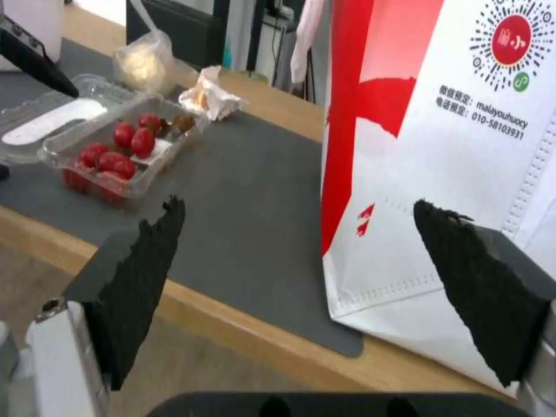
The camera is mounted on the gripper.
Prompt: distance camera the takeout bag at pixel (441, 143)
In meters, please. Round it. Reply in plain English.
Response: I'd say 0.19 metres.

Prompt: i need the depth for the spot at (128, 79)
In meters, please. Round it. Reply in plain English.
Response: Around 0.48 metres.

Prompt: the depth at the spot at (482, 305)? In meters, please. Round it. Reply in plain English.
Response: 0.09 metres.

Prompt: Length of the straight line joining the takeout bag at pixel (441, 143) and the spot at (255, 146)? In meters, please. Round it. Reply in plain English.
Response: They're about 0.32 metres apart.

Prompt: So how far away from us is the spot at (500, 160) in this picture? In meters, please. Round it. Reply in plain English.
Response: 0.18 metres from the camera.

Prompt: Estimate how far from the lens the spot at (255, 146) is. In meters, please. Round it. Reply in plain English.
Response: About 0.47 metres.

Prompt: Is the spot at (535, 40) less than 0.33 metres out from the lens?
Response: Yes.

